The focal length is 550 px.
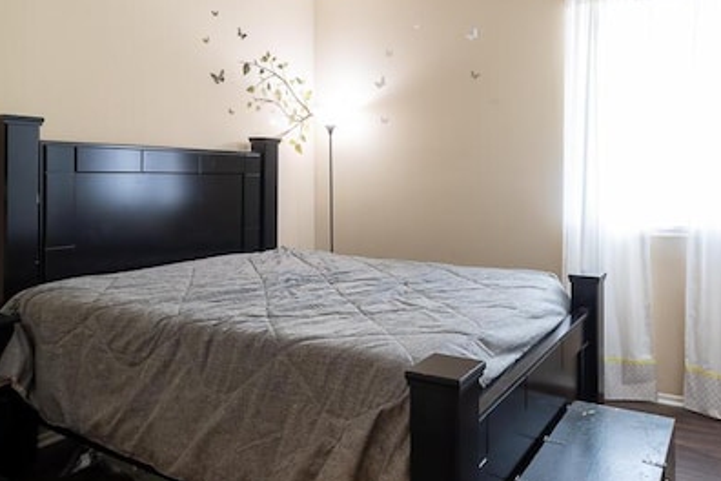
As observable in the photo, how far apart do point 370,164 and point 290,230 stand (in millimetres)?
807

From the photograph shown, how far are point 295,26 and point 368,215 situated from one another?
5.17 feet

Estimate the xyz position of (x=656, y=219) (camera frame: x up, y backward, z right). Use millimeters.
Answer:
(118, -3005, 1726)

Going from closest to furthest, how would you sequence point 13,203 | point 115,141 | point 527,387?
point 527,387, point 13,203, point 115,141

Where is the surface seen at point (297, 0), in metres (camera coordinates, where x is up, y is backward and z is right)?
(1.87, -4.28, -0.48)

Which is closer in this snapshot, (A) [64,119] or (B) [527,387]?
(B) [527,387]

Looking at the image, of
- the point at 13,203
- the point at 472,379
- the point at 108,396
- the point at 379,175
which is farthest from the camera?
the point at 379,175

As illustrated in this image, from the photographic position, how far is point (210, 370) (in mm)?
1936

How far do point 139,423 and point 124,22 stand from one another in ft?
7.39

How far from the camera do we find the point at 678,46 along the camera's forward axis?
2.84 metres

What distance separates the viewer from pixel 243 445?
5.96ft

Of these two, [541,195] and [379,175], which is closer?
[541,195]

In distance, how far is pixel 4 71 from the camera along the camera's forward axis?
112 inches

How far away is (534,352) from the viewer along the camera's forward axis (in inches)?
77.0

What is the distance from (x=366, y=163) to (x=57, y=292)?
2.27m

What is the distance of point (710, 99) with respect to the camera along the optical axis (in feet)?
8.96

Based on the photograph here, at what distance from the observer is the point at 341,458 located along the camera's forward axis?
1.55 m

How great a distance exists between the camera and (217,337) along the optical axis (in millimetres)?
1950

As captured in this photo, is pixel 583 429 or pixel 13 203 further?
pixel 13 203

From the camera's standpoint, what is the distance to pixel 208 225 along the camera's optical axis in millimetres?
3656

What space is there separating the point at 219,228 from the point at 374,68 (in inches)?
64.1

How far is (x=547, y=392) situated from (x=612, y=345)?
1.37 metres

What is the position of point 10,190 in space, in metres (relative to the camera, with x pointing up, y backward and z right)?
(0.24, -2.77, -1.57)
